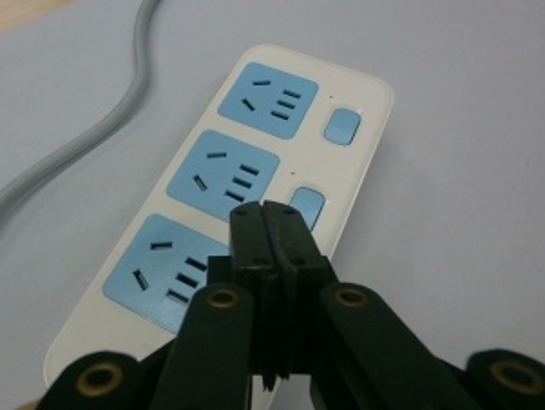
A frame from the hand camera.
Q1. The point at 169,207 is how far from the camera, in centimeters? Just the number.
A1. 14.1

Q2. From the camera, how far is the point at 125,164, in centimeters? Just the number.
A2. 18.5

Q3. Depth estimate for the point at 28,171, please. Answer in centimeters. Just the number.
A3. 17.5

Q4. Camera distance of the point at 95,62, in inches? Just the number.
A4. 8.5

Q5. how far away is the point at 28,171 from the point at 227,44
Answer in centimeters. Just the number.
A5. 12.8

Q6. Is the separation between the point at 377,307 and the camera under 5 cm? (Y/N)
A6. N.

